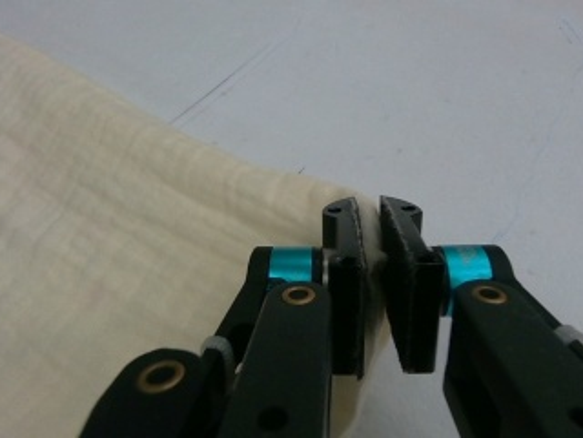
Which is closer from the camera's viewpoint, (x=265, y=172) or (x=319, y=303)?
(x=319, y=303)

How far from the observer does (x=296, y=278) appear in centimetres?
8.1

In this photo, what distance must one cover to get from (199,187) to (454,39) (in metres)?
0.149

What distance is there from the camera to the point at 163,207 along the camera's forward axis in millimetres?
145

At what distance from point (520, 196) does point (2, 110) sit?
213 millimetres

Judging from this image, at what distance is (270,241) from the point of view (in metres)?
0.119

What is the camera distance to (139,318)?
125 millimetres

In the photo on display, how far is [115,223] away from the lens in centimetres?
14.5

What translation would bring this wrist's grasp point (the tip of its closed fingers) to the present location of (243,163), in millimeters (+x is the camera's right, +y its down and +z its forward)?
(-35, -26, 28)

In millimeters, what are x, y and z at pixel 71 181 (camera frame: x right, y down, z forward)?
(-81, -14, 155)

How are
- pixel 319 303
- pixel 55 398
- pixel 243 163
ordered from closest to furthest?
pixel 319 303, pixel 55 398, pixel 243 163

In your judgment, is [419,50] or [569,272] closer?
[569,272]

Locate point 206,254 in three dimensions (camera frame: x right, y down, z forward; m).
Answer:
(-0.025, 0.011, 0.123)

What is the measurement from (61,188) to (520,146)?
0.178m

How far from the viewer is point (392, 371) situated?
0.107 metres

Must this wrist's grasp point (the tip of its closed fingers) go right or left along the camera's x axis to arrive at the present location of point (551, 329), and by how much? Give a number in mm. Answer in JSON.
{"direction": "right", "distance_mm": 21}

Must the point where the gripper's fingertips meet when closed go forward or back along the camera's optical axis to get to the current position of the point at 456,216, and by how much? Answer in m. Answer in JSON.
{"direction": "forward", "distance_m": 0.026}

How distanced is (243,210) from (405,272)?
63 millimetres

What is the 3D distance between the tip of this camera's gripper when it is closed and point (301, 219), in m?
0.018

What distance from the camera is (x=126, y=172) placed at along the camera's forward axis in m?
0.154

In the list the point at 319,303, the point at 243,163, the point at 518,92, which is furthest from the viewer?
the point at 518,92

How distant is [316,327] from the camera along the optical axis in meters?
0.061

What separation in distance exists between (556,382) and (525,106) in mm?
152

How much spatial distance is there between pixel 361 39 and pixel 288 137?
7.5cm

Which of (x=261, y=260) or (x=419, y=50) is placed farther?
(x=419, y=50)

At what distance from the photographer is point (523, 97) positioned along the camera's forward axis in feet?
0.549

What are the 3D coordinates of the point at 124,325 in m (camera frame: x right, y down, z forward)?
(-0.050, 0.032, 0.125)
